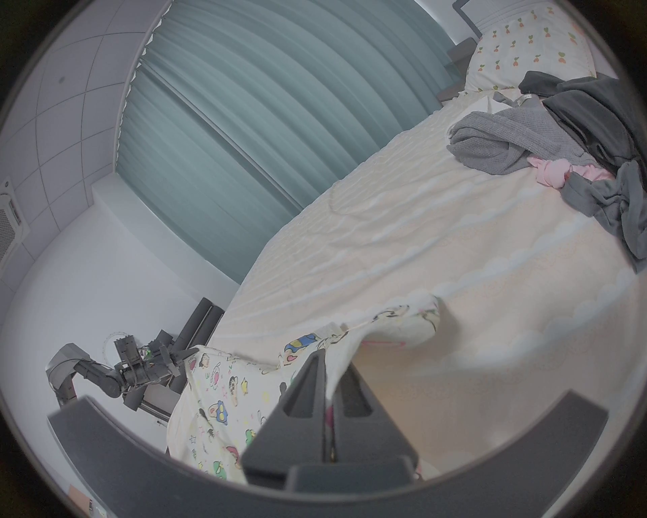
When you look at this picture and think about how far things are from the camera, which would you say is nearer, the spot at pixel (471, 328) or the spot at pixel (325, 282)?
the spot at pixel (471, 328)

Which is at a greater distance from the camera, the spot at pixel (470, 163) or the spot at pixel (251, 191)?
the spot at pixel (251, 191)

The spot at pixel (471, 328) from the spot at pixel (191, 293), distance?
about 2.708 meters

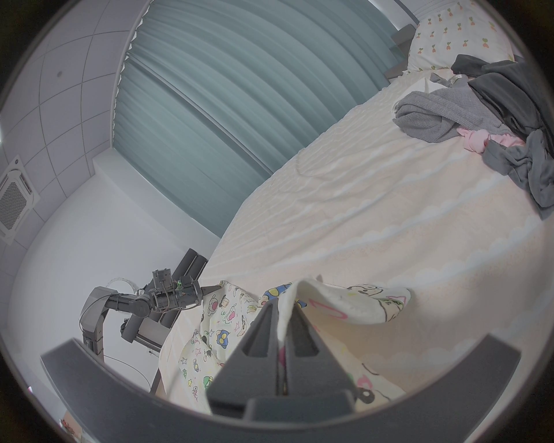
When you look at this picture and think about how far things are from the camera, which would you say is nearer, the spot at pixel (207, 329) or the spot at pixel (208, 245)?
the spot at pixel (207, 329)

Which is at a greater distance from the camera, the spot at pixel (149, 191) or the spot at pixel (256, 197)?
the spot at pixel (149, 191)

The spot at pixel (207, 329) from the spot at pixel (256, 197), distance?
about 0.894 meters

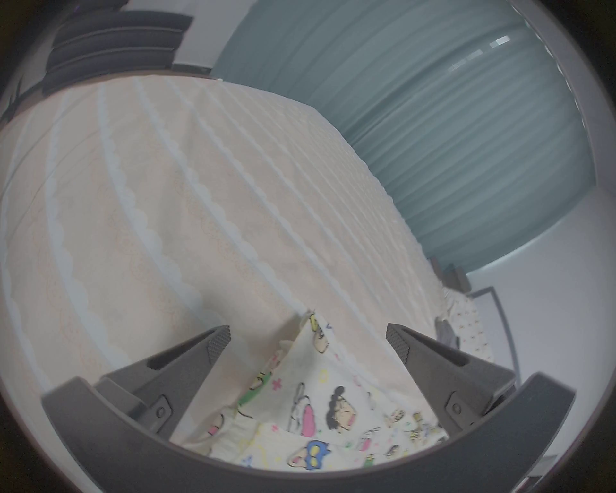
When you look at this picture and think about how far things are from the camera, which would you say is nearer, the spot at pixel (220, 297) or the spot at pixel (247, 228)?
the spot at pixel (220, 297)

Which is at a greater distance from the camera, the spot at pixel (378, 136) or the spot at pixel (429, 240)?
the spot at pixel (429, 240)

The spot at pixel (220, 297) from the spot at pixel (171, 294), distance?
about 0.042 meters

